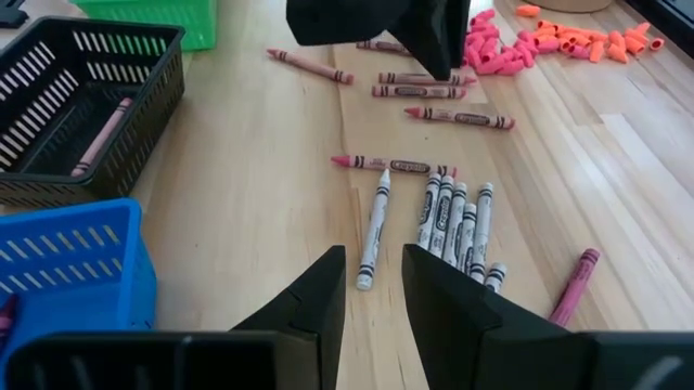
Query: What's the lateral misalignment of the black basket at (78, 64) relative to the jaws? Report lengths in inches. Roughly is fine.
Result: 9 inches to the left
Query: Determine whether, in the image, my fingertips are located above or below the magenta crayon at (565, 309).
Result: above
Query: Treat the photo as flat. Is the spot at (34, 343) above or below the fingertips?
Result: below
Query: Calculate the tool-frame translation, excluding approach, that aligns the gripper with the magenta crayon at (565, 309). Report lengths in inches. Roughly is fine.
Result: 5 inches to the right, 3 inches down
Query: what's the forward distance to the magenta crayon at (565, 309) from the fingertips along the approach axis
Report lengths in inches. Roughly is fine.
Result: about 3 inches
